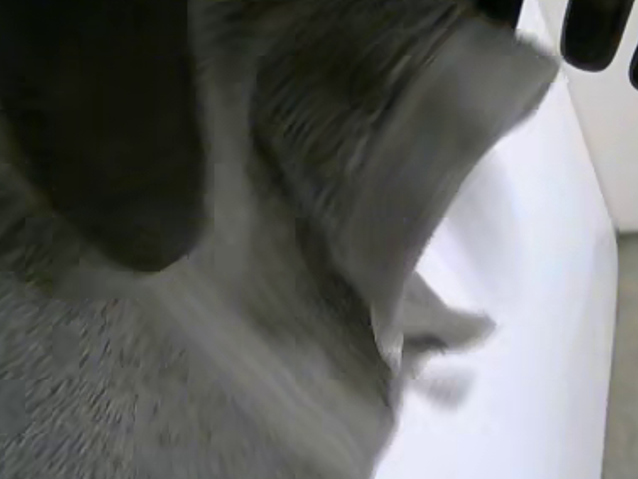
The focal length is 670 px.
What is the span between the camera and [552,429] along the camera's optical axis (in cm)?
54.2

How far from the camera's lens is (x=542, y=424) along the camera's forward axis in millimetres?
521

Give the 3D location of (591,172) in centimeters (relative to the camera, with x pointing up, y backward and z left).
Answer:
(8.0, -76.5, -32.6)

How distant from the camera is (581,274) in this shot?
0.67 m

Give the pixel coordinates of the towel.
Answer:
(117,446)

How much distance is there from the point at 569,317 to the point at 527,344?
13.8cm

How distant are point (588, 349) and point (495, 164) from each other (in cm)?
29.4

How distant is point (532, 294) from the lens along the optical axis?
20.73 inches

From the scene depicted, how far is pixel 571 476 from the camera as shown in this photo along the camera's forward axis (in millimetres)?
581

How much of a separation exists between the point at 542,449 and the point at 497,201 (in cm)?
20.7

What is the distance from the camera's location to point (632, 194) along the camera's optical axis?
0.80 metres

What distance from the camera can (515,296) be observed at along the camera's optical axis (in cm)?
49.0

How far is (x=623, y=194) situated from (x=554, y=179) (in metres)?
0.24

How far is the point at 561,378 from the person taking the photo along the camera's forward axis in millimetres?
580

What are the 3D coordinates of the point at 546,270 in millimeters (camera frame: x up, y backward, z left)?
(-27, -566, -199)
